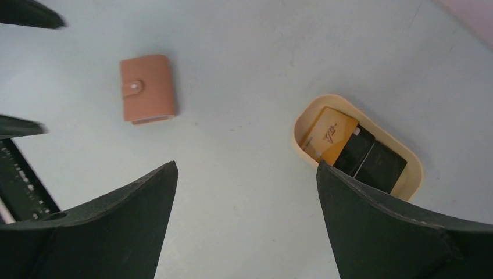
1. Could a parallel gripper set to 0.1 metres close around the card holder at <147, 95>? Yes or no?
yes
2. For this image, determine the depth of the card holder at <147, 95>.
39 centimetres
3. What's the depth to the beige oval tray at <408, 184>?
35 centimetres
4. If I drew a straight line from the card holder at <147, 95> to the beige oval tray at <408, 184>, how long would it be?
41 centimetres
